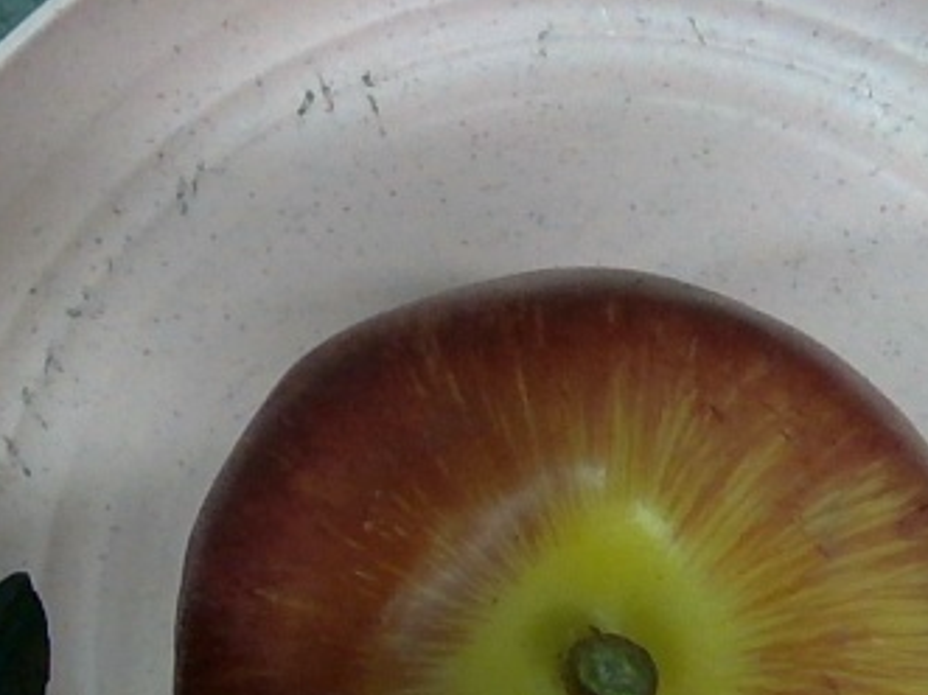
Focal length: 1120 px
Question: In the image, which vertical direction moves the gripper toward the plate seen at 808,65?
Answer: Up

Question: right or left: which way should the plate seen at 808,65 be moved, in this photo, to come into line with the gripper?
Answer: Left

